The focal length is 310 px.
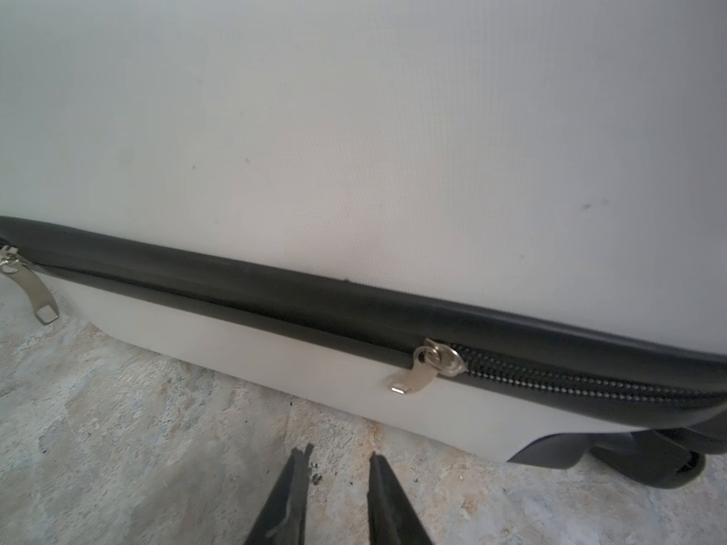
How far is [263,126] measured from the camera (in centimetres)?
7.0

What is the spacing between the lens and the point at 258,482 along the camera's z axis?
164 millimetres

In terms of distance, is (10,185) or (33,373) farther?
(33,373)

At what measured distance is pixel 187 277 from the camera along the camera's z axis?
106 millimetres

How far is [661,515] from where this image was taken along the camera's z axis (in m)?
0.162

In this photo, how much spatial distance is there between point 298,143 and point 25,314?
0.352m

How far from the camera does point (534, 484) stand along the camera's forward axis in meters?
0.169

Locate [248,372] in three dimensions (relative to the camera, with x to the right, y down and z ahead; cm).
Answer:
(-6.8, 5.5, 17.0)

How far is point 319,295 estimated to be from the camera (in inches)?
3.73

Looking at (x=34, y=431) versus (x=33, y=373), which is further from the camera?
(x=33, y=373)

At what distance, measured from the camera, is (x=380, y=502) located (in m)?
0.069

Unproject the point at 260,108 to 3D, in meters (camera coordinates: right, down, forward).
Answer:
(-0.023, -0.034, 0.068)

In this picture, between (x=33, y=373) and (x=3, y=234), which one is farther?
(x=33, y=373)

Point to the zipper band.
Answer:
[576, 382]

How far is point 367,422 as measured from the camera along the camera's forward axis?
189 mm

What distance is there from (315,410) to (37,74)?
0.187 meters

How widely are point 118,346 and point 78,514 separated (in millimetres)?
112

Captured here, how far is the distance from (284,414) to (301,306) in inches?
4.82
